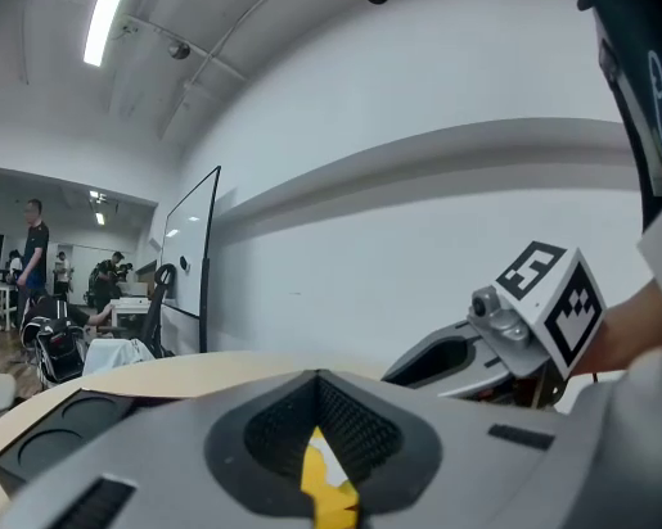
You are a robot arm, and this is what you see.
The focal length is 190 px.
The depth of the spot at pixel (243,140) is 1152 mm.
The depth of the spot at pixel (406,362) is 168 mm.
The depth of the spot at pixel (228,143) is 1306 mm.
